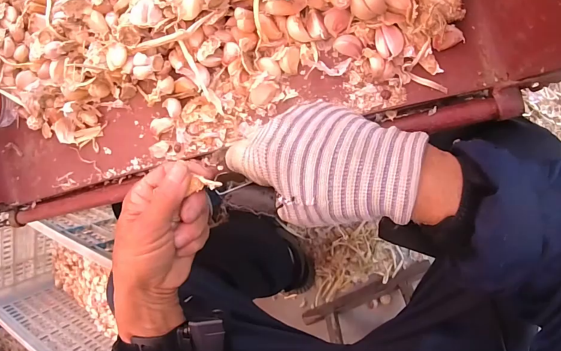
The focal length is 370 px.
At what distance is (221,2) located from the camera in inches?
11.53

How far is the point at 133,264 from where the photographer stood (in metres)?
0.250

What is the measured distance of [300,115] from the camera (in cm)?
23.8

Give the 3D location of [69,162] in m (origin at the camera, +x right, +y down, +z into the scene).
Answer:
(-0.259, -0.017, 0.403)

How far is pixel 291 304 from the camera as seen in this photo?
2.560 feet

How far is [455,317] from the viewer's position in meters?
0.302

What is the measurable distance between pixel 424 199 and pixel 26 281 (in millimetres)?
1098

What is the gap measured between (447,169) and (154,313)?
9.54 inches

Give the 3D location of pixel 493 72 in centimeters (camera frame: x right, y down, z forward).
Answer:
(18.6, -8.5, 27.1)

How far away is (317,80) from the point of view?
315 millimetres

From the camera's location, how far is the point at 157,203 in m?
0.259

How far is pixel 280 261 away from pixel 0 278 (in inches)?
30.74

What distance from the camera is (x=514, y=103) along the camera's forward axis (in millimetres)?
256

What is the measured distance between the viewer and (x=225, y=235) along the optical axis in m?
0.572

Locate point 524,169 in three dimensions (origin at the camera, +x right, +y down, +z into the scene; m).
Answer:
(0.163, -0.004, 0.205)
